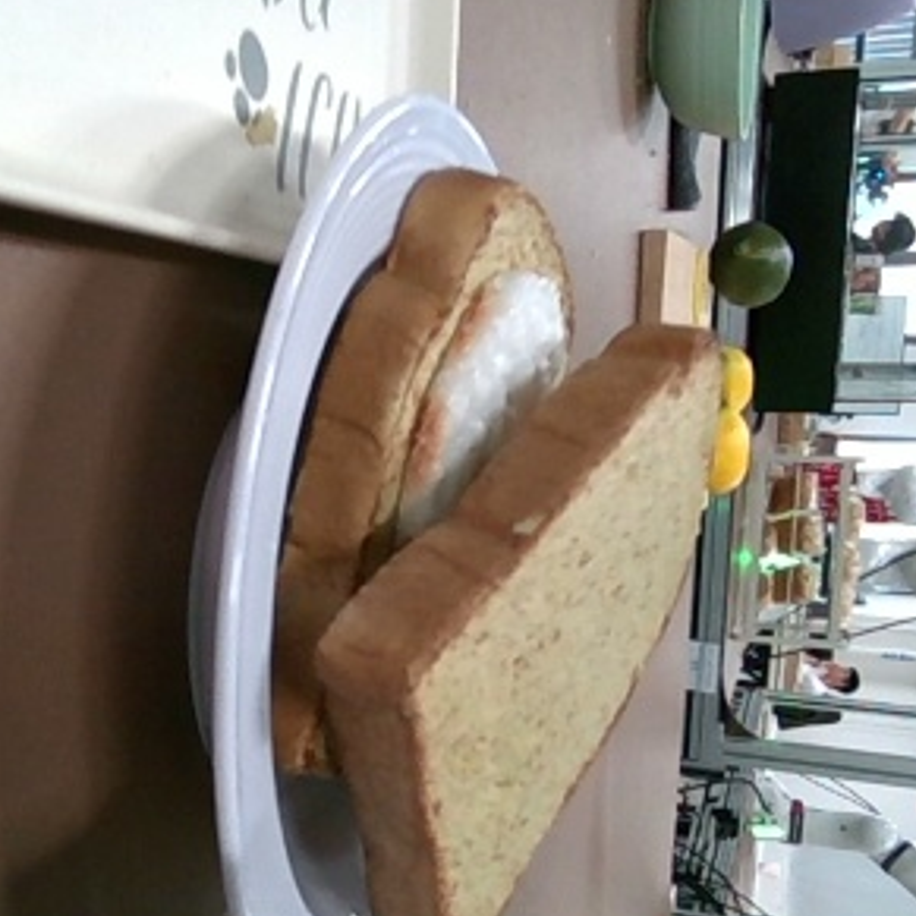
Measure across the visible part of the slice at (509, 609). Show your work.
Actual size: about 13.3 cm
Endpoints: (366, 855), (674, 328)
Apparent size = sqrt((674 - 366)^2 + (855 - 328)^2) = 610 px
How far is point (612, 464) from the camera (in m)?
0.248
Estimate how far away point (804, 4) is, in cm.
99.0
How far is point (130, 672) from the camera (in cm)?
22.6
